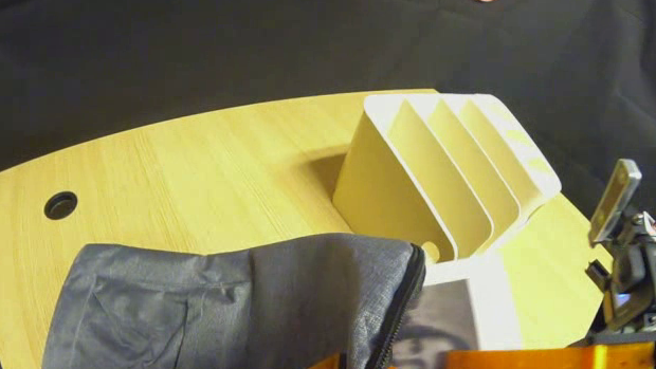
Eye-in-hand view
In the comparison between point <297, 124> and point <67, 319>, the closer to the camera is point <67, 319>.
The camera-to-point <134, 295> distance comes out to three hundred one millimetres.
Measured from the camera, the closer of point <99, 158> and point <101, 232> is point <101, 232>.
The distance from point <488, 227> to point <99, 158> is six hundred fifteen millimetres.
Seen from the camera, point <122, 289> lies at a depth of three hundred two millimetres.
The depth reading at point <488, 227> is three hundred eighty-six millimetres.
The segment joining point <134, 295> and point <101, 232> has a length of one hundred fifty-one millimetres.
